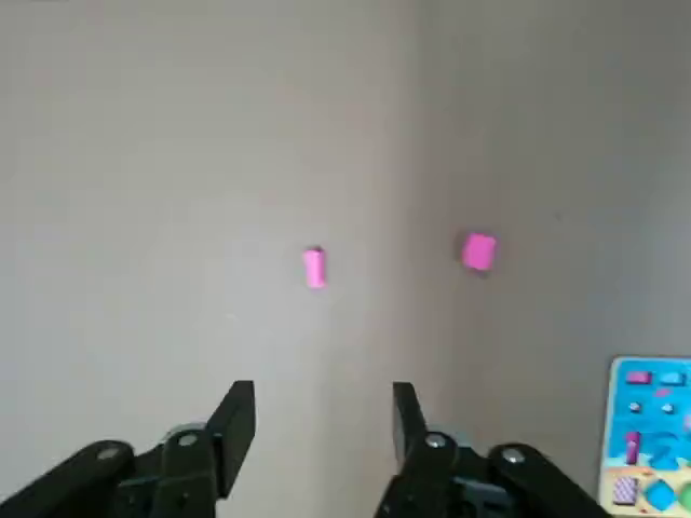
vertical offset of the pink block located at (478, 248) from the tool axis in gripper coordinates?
0.034 m up

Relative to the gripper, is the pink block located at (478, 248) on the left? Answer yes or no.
No

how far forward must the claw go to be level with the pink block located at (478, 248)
0.260 m

